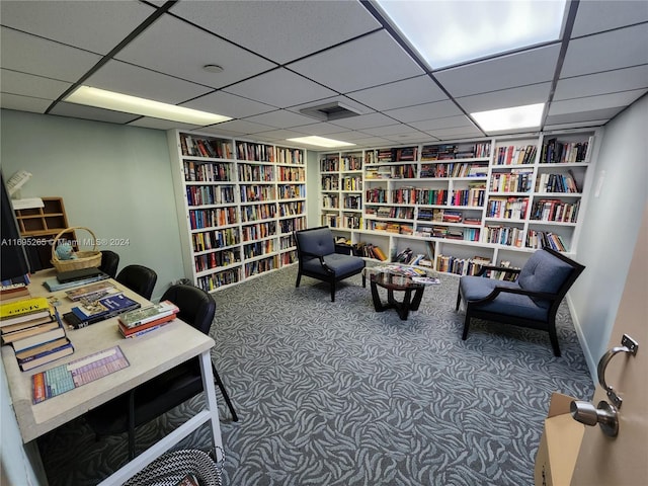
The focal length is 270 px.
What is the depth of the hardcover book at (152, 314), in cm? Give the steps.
Edges: (121, 322), (176, 305)
Actual span ≈ 31.1 cm
Apparent span = sqrt((176 - 121)^2 + (322 - 305)^2) = 58 px
Distance = focal length * actual span / apparent span = 270 * 31.1 / 58 = 144.8 cm
